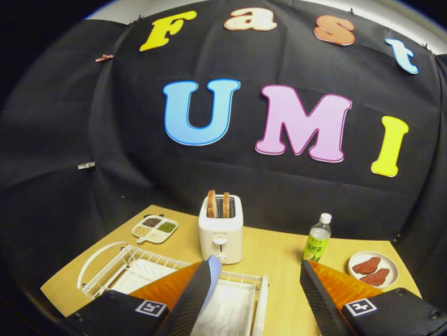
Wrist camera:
[INFO] camera range to the small dish located at [352, 262]: 40cm
[INFO] depth of the bottle located at [317, 243]: 41cm
[INFO] depth at the spot at pixel [188, 120]: 71cm
[INFO] dist the spot at pixel [384, 238] to the spot at pixel [122, 157]: 145cm
[INFO] distance camera to the divided snack tray located at [154, 228]: 63cm
